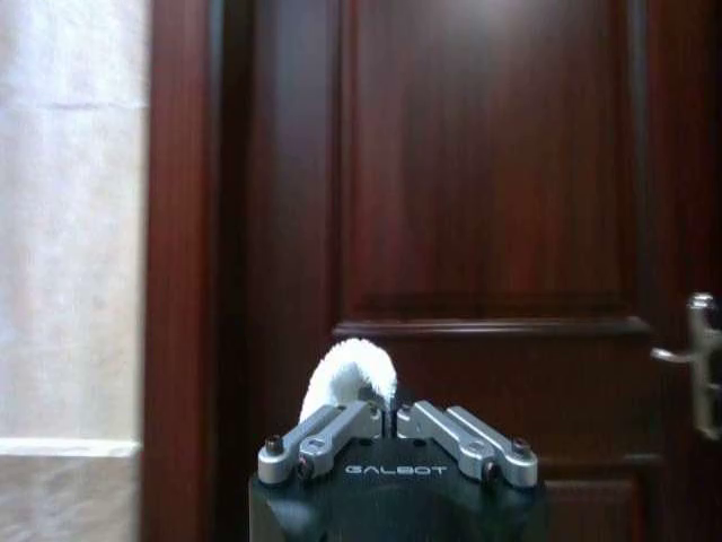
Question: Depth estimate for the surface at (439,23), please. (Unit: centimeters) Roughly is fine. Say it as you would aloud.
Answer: fifty-one centimetres

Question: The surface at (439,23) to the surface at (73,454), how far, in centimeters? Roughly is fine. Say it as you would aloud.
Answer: sixty centimetres

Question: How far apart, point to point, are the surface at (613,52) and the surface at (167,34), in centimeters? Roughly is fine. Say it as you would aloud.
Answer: fifty-seven centimetres

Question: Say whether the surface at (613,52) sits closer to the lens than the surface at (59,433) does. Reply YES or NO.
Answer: NO

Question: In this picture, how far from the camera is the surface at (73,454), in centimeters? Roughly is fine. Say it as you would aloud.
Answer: forty-one centimetres

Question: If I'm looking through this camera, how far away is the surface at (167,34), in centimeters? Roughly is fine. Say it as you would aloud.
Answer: forty-two centimetres

